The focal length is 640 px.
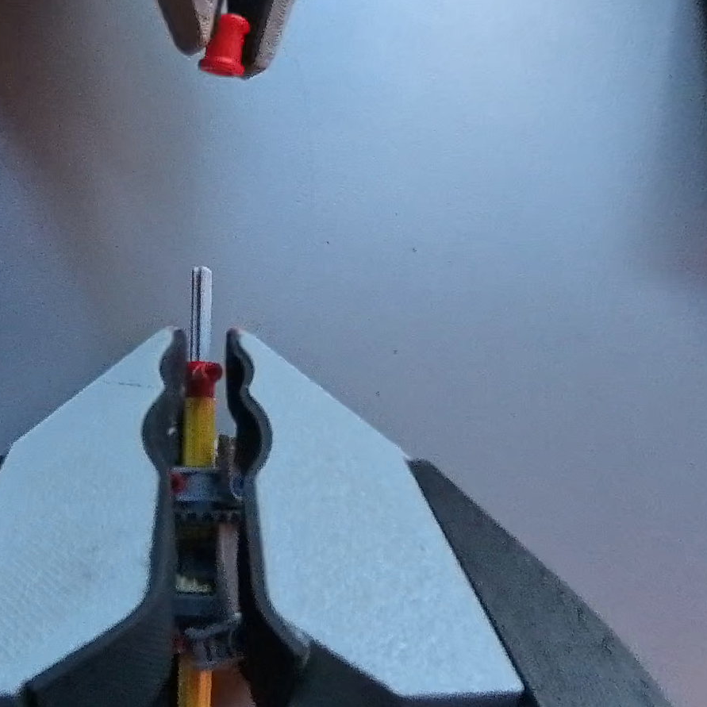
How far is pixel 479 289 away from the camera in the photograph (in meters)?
0.20

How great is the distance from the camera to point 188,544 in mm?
129

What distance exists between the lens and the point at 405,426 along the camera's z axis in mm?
183

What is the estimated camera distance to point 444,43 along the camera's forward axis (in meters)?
0.22

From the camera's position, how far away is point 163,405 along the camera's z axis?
103mm

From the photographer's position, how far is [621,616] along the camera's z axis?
196mm

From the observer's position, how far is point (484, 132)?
0.22 meters

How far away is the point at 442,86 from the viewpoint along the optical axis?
0.711 ft

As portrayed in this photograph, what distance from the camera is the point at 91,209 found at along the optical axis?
161mm
